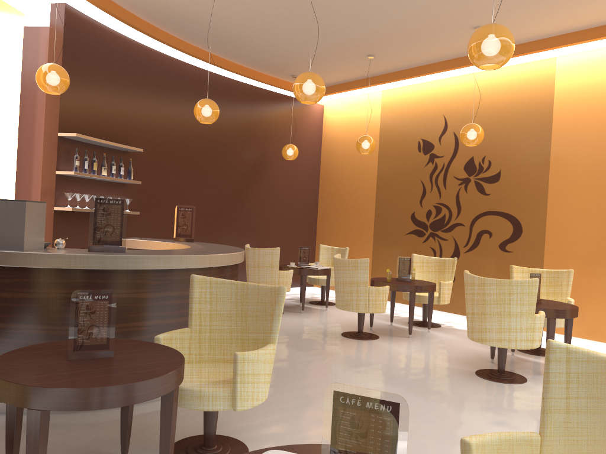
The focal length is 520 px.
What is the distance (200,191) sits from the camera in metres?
8.63

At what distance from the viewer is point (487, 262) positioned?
786 cm

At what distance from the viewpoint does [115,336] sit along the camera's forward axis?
368 centimetres

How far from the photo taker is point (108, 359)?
8.35 ft

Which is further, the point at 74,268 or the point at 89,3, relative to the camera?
the point at 89,3

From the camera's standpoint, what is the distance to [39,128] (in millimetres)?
6988

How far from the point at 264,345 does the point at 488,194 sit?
5682 millimetres

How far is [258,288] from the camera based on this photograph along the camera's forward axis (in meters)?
3.38

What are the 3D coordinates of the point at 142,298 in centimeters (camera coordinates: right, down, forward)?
(-116, 52, 377)

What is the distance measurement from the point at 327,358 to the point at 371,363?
0.46 metres

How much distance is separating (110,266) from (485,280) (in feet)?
10.8

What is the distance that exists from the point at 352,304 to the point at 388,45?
3778 millimetres

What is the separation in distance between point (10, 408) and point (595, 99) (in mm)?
7205

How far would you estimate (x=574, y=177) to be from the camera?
6.97 metres

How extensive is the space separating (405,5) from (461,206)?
3.34 m

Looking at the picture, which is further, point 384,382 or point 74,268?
point 384,382

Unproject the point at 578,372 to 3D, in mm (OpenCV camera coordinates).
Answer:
(991, 525, 1887)

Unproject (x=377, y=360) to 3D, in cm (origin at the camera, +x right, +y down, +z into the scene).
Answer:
(78, 140, 550)

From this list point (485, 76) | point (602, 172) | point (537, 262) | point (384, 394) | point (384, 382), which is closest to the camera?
point (384, 394)

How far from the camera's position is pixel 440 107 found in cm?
858

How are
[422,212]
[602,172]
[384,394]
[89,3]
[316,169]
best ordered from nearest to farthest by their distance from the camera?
1. [384,394]
2. [89,3]
3. [602,172]
4. [422,212]
5. [316,169]

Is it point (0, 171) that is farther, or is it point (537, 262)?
point (537, 262)

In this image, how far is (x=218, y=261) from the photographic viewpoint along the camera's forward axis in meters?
4.26
